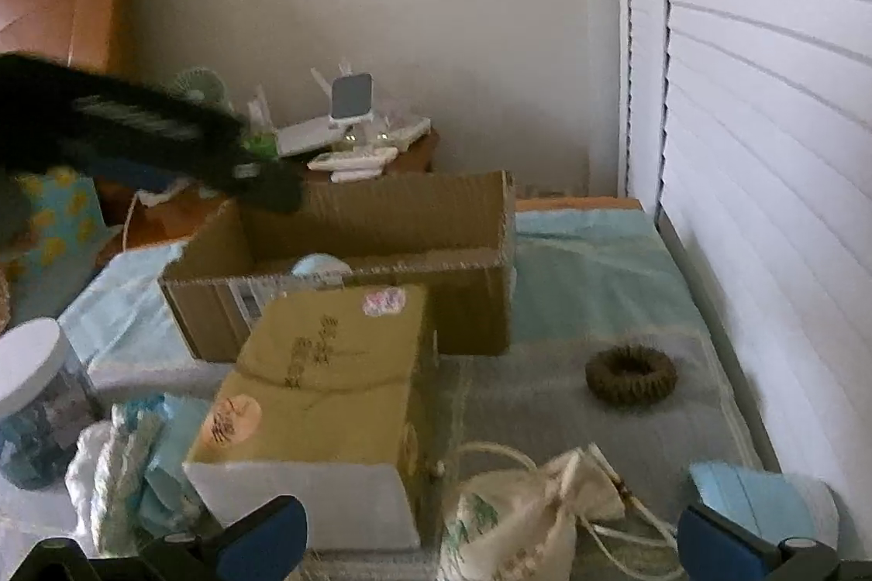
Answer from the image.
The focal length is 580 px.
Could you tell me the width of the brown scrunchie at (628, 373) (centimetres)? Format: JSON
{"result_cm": 4.7}
